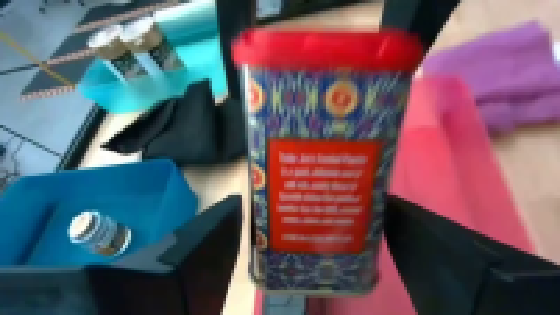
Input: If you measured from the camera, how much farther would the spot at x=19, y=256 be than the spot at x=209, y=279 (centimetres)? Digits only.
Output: 29.8
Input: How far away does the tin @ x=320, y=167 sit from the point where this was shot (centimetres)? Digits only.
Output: 8.1
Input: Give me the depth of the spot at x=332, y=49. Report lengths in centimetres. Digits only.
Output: 6.6
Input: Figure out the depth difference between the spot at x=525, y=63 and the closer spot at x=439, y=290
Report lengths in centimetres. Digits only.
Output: 22.6
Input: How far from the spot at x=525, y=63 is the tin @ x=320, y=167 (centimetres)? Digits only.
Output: 34.3
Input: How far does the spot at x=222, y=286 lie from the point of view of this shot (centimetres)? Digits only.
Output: 8.6
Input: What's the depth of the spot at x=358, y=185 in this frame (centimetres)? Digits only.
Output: 8.2
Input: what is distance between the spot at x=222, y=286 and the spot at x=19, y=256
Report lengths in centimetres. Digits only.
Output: 44.1
